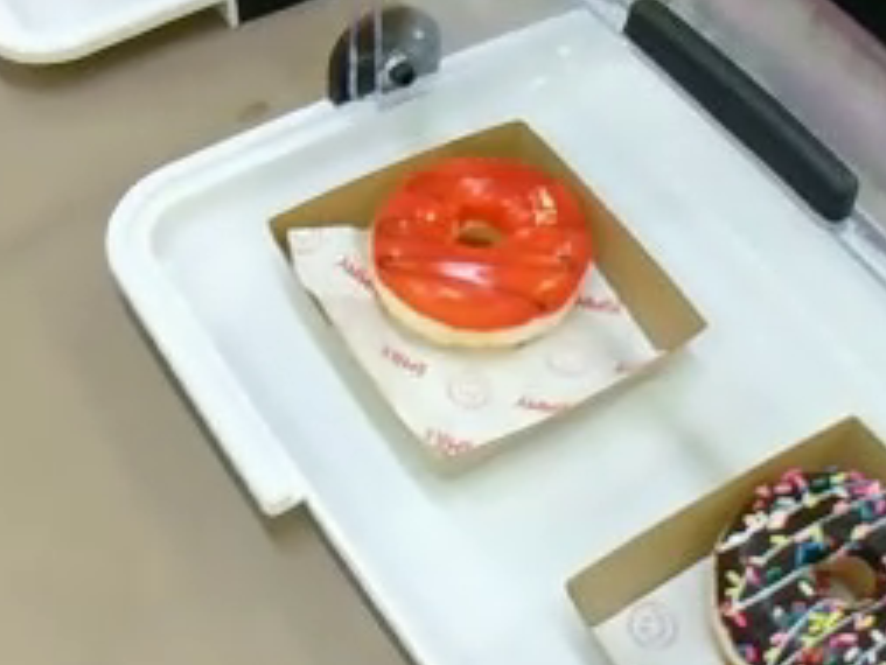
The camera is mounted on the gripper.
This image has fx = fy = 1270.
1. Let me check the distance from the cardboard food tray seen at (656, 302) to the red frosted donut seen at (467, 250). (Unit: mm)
83 millimetres
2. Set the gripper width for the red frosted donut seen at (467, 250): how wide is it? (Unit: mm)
90 millimetres
